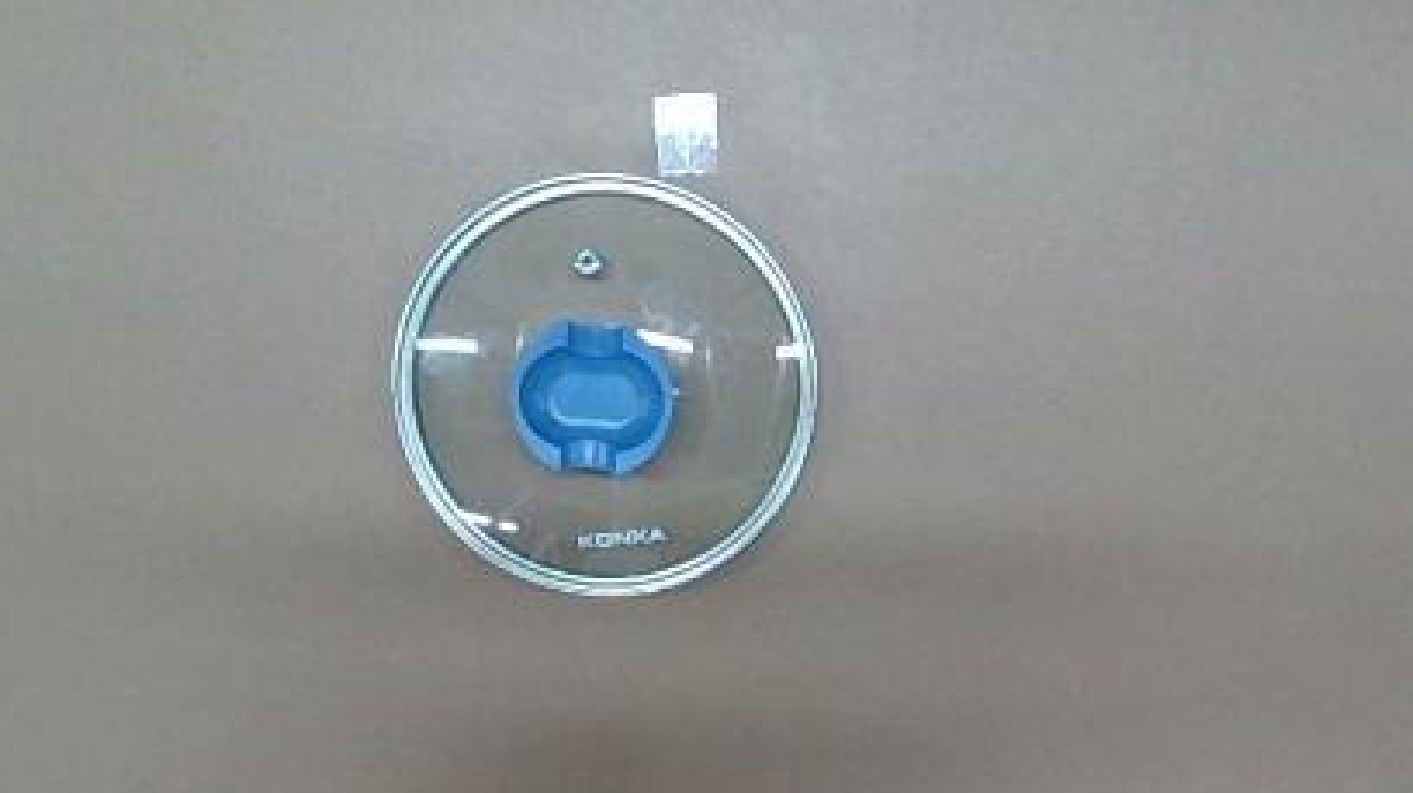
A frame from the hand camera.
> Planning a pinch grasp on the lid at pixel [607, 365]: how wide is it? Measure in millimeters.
170 millimeters
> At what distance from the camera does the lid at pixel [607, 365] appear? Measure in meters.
It's roughly 0.499 meters from the lens.
